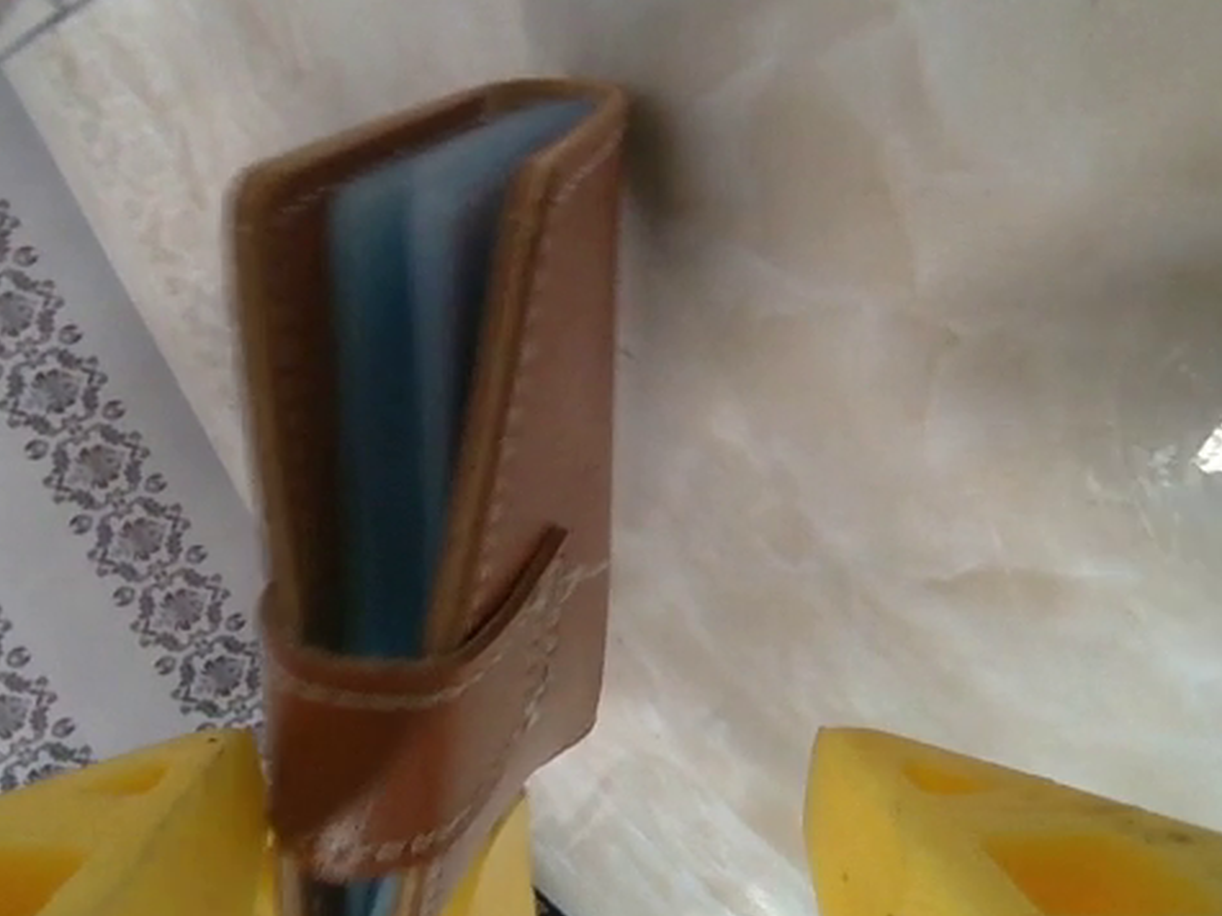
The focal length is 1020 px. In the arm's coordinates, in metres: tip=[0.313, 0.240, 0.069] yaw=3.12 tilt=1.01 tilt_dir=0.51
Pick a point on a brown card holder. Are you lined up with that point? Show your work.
Brown card holder: pixel (394, 757)
Going straight down, the gripper lands at: (949, 467)
Error right in the image ~ -0.007 m
Error up in the image ~ 0.008 m, after correcting for the viewing angle (in raw pixels, the point is below the landing spot)
Image right, in the arm's axes = (cos(yaw), sin(yaw)) = (cos(3.12), sin(3.12)) = (-1.000, 0.022)
Image up, in the arm's axes = (-sin(yaw), cos(yaw)) = (-0.022, -1.000)
Move = error right * image right + error up * image up = -0.007 * (-1.000, 0.022) + 0.008 * (-0.022, -1.000) = (0.007, -0.008) m
Target = tip + move = (0.313, 0.240) + (0.007, -0.008) = (0.320, 0.232) m
Length of the move = sqrt(0.007**2 + (-0.008)**2) = 0.011 m
Lined up (within 0.02 m)? 0.011 < 0.02, so yes
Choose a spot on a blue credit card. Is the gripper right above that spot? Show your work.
Blue credit card: pixel (412, 227)
Going straight down, the gripper lands at: (949, 467)
Error right in the image ~ -0.037 m
Error up in the image ~ 0.035 m
Image right, in the arm's axes = (cos(yaw), sin(yaw)) = (cos(3.12), sin(3.12)) = (-1.000, 0.022)
Image up, in the arm's axes = (-sin(yaw), cos(yaw)) = (-0.022, -1.000)
Move = error right * image right + error up * image up = -0.037 * (-1.000, 0.022) + 0.035 * (-0.022, -1.000) = (0.036, -0.036) m
Target = tip + move = (0.313, 0.240) + (0.036, -0.036) = (0.349, 0.204) m
Length of the move = sqrt(0.036**2 + (-0.036)**2) = 0.051 m
Lined up (within 0.02 m)? 0.051 >= 0.02, so no
